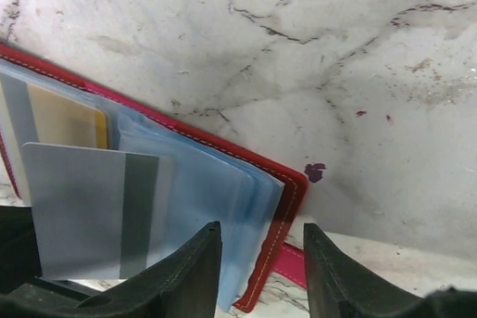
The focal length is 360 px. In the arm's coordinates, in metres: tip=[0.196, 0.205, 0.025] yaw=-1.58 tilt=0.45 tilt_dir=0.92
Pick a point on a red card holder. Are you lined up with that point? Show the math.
Red card holder: at (294, 181)
Where the gripper would land: (268, 220)
Gap right in the picture ≈ 0.010 m
Gap up in the picture ≈ 0.019 m
Picture right, in the arm's axes = (cos(yaw), sin(yaw)) = (cos(-1.58), sin(-1.58)) = (-0.009, -1.000)
Picture up, in the arm's axes = (-sin(yaw), cos(yaw)) = (1.000, -0.009)
Move = gap right × picture right + gap up × picture up = 0.010 × (-0.009, -1.000) + 0.019 × (1.000, -0.009) = (0.019, -0.010) m
Goal = tip + move = (0.196, 0.205) + (0.019, -0.010) = (0.215, 0.195) m
Distance to move = √(0.019² + (-0.010)²) = 0.021 m
Lined up (within 0.02 m)? 0.021 ≥ 0.02, so no
